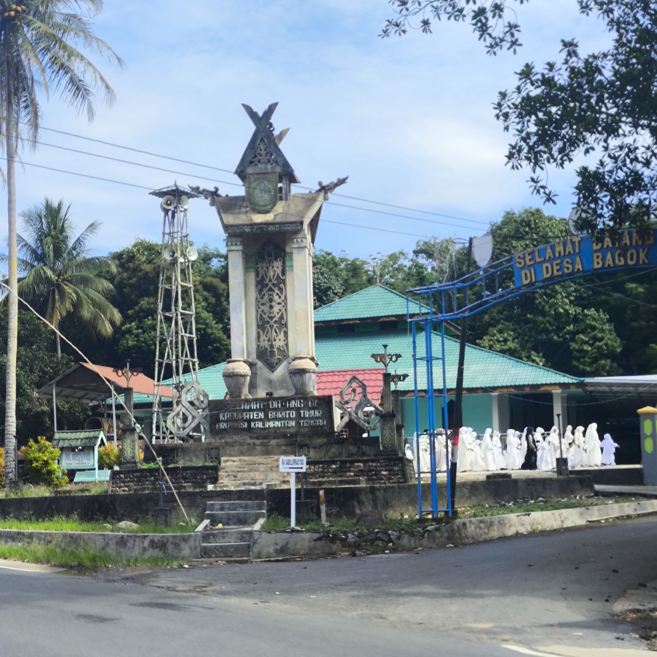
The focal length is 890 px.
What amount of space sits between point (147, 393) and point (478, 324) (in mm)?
15733

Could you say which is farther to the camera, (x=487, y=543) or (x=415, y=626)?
(x=487, y=543)

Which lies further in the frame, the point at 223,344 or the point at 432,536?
the point at 223,344

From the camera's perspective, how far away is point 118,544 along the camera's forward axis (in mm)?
13789

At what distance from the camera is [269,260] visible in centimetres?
2167

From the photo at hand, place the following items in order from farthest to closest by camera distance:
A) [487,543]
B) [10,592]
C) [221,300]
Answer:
1. [221,300]
2. [487,543]
3. [10,592]

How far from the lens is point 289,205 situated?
69.9 feet

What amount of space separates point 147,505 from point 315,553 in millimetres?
4708

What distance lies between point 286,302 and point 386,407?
3.76m

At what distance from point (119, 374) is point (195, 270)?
18033 millimetres

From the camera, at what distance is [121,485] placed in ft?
61.5

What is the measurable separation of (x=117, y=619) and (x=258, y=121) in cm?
1566

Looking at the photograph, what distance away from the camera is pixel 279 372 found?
21.2 metres

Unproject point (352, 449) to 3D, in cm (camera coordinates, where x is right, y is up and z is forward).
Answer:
(52, -261, 1919)

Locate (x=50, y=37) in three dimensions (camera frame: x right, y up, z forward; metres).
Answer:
(-8.07, 8.44, 25.78)

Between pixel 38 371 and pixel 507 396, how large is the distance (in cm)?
1847

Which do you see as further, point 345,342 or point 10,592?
point 345,342

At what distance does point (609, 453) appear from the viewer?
2947 cm

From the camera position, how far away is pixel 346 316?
114 feet

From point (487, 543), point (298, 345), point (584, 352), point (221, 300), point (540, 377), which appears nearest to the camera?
point (487, 543)

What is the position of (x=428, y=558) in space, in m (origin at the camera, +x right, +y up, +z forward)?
(1.38, -3.19, 12.32)

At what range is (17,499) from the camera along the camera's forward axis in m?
18.9

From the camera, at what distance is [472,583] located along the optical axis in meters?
10.3
